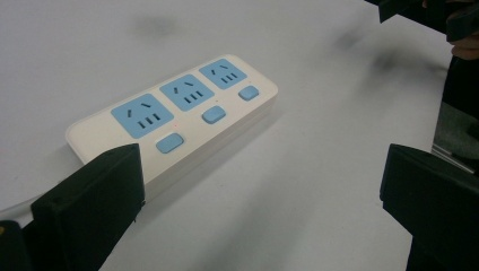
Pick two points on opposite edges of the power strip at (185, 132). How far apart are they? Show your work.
True size ≈ 7.3 cm
Edge pixels: (152, 87), (204, 158)
Size in pixels = √((204 − 152)² + (158 − 87)²) = 88 px
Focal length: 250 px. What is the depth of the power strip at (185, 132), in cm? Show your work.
Distance = focal length × true size / size in pixels = 250 × 7.3 / 88 = 20.7 cm
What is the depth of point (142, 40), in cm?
28.5
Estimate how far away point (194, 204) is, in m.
0.18
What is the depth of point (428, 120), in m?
0.29
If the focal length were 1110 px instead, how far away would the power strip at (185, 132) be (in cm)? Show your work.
Distance = focal length × true size / size in pixels = 1110 × 7.3 / 88 = 92.1 cm
